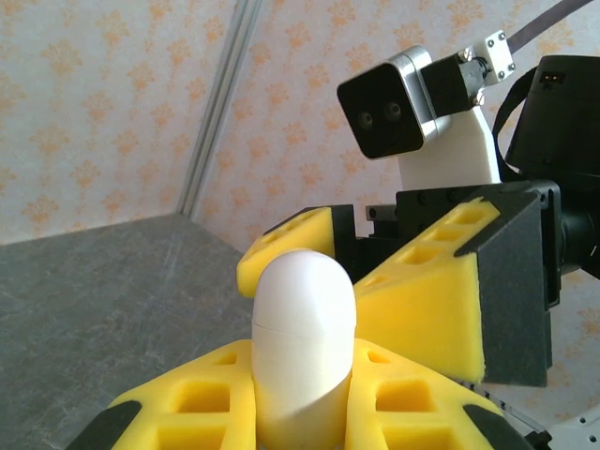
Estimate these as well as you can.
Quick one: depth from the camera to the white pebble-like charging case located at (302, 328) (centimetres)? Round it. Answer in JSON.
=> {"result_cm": 7}
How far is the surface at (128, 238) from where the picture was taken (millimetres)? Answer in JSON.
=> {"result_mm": 704}
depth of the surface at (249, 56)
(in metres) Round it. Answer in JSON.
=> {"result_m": 0.79}
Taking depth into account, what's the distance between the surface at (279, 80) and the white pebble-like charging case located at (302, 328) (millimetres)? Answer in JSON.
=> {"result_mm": 781}
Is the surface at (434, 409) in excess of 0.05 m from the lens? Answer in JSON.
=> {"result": true}
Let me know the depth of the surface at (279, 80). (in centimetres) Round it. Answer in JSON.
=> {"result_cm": 78}
